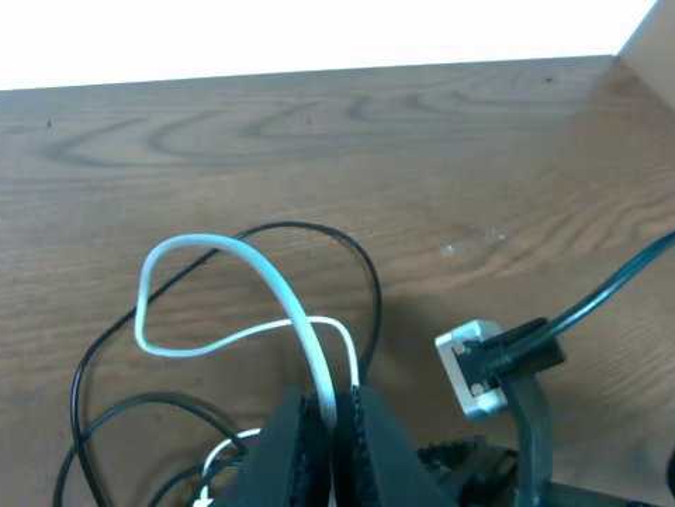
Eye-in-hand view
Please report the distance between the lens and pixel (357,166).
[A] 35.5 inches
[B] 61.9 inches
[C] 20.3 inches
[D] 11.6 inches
C
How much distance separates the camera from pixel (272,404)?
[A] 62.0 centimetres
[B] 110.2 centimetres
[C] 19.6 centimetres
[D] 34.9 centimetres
D
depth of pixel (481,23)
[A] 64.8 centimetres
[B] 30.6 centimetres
A
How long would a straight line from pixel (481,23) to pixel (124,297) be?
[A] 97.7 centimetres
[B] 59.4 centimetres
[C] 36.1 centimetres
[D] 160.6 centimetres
B
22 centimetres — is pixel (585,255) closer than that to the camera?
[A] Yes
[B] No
B
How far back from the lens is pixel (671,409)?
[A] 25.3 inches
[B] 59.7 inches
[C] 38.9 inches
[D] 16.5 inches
D
